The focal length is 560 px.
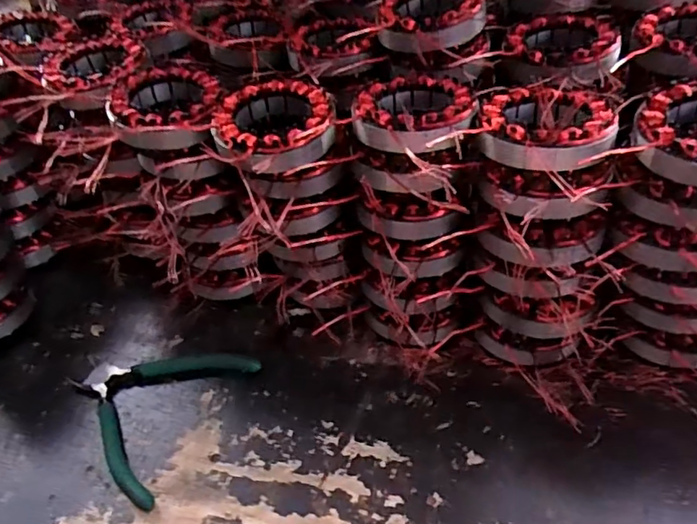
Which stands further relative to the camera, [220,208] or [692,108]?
[220,208]

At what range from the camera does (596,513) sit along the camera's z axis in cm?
35.5

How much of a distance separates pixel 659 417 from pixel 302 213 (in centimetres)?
29.8

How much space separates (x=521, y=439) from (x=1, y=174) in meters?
0.494

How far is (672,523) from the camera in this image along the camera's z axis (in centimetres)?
34.6

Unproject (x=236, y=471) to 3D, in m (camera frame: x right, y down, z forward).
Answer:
(-0.079, 0.148, 0.394)

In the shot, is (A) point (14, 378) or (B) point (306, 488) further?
(A) point (14, 378)

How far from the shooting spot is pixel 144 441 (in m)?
0.416

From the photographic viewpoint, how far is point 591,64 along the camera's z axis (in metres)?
0.414

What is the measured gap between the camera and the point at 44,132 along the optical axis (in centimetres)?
43.4

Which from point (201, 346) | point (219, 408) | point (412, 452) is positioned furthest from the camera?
point (201, 346)

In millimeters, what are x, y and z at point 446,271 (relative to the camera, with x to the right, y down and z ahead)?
(75, 7, 430)

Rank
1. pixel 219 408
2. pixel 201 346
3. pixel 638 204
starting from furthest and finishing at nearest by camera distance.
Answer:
pixel 201 346, pixel 219 408, pixel 638 204

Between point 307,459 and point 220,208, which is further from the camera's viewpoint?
point 220,208

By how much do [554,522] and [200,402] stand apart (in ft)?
0.877

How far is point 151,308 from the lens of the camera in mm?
514

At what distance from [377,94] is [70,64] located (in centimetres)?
27.1

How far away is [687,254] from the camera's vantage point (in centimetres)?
35.3

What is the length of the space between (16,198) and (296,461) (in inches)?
14.10

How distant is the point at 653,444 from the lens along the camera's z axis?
38.8 centimetres

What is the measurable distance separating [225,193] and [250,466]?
21.4 cm

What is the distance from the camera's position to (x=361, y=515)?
1.190 feet

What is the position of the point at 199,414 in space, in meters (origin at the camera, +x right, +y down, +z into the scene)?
(-0.115, 0.118, 0.431)
